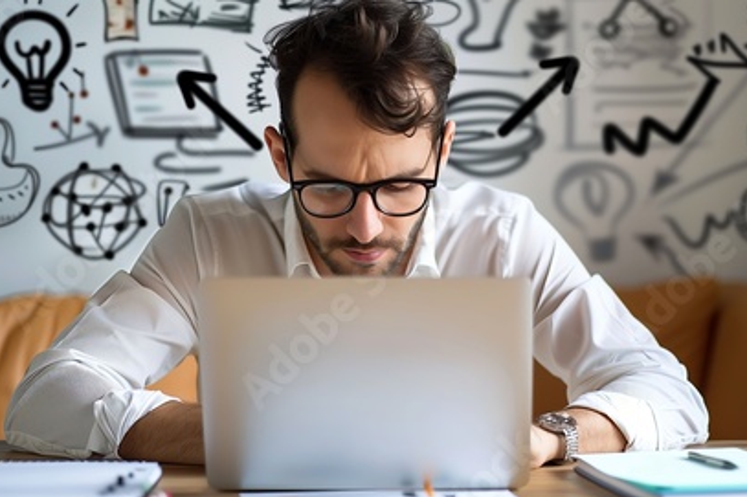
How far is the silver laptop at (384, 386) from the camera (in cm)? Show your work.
Edge pixels: (199, 384), (531, 384)
Real span across the line of sight ≈ 30.4 cm
Span in the image = 531 - 199 = 332 px
Focal length ≈ 1100 px
Distance from the camera = focal length × real span / span in the image = 1100 × 30.4 / 332 = 100.7 cm
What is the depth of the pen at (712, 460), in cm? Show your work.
Edge pixels: (686, 455), (737, 468)
Real span across the line of sight ≈ 5.4 cm
Span in the image = √((737 - 686)² + (468 - 455)²) = 53 px
Distance from the camera = focal length × real span / span in the image = 1100 × 5.4 / 53 = 112.1 cm
